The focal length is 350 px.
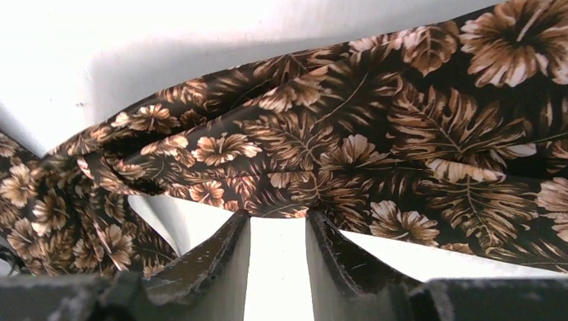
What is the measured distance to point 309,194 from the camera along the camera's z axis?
133mm

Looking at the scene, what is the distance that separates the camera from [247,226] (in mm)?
127

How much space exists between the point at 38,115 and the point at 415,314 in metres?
0.27

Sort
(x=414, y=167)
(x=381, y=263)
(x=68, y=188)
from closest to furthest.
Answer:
(x=381, y=263)
(x=414, y=167)
(x=68, y=188)

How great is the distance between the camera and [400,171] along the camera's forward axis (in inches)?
4.41

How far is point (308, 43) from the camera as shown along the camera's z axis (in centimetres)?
11.2

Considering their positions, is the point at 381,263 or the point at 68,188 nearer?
the point at 381,263

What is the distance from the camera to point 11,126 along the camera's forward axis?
0.871 feet

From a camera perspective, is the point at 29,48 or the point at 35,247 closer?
the point at 29,48

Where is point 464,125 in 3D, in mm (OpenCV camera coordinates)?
(48, -9, 96)

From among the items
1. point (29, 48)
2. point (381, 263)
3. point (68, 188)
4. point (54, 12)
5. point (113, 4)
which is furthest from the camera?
point (68, 188)

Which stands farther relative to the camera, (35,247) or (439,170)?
(35,247)

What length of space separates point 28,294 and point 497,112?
10.2 cm

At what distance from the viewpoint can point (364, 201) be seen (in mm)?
124

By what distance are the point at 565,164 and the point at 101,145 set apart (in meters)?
0.17

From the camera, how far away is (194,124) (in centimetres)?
13.8

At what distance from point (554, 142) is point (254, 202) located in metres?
0.10

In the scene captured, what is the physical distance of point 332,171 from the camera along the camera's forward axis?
0.12 metres

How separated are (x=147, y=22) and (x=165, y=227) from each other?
12.9cm

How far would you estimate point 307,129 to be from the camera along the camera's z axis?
11.6 cm

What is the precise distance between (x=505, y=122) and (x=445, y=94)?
0.02 metres

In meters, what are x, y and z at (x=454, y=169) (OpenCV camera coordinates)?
(0.050, 0.003, 0.103)

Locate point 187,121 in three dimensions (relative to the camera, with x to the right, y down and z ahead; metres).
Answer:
(-0.038, -0.015, 0.137)
